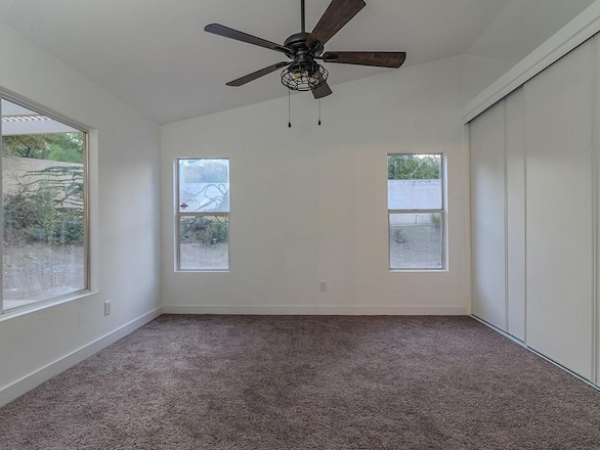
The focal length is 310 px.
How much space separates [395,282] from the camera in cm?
402

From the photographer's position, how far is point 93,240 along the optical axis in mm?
2971

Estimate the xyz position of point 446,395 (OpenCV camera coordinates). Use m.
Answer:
(0.98, 1.14, 2.09)

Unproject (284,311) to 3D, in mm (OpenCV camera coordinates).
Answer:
(-209, 1131, 4078)

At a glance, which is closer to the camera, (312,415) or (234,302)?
(312,415)

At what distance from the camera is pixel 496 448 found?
158 centimetres

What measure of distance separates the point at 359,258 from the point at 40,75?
11.7ft

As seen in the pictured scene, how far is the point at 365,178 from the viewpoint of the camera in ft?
13.3

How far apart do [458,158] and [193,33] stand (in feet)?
10.8

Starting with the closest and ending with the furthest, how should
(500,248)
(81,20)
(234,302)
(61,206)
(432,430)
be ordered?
1. (432,430)
2. (81,20)
3. (61,206)
4. (500,248)
5. (234,302)

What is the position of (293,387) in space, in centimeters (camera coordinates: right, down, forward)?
(-5, 115, 220)

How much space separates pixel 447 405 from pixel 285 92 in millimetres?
3611

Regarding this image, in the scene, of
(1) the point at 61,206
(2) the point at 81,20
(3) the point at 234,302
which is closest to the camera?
(2) the point at 81,20

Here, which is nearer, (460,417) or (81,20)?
(460,417)

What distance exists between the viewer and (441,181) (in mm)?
4125

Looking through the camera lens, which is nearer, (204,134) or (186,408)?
(186,408)

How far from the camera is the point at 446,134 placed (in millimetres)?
4040

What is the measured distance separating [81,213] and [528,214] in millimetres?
4137

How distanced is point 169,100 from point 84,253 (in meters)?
1.88

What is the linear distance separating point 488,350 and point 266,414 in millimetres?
2168

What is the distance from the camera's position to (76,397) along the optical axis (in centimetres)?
208

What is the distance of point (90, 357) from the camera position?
2745mm

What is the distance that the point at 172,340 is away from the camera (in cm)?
317
